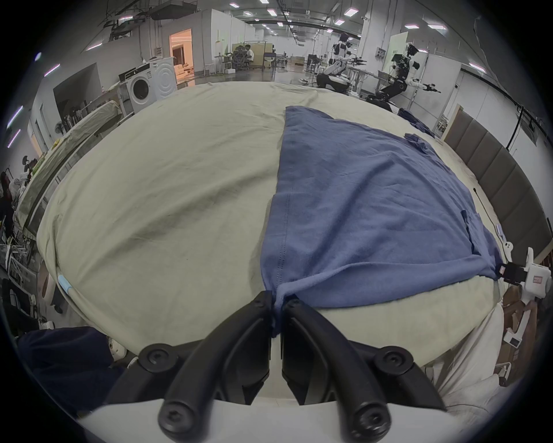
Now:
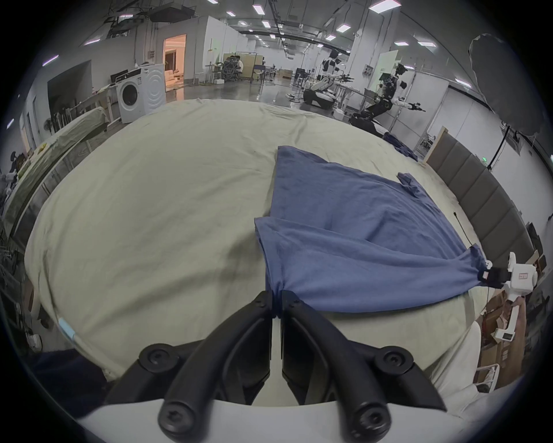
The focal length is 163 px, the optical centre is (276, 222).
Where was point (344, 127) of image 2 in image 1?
[356, 101]
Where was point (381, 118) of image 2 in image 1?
[397, 100]
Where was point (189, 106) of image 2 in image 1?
[200, 88]
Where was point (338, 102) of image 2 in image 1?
[353, 85]
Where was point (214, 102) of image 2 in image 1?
[225, 83]
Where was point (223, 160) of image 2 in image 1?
[232, 122]
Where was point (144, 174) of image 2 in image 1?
[156, 139]
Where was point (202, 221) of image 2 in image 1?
[208, 166]
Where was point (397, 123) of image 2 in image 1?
[414, 105]
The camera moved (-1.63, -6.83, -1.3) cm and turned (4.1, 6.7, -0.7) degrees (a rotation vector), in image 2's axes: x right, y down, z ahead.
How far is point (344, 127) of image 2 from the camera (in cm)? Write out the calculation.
In image 1: (356, 101)
Lens distortion: too large to triangulate
Estimated depth ≈ 75.0 cm
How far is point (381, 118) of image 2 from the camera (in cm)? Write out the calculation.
In image 1: (397, 100)
Lens distortion: too large to triangulate
Estimated depth ≈ 283.8 cm
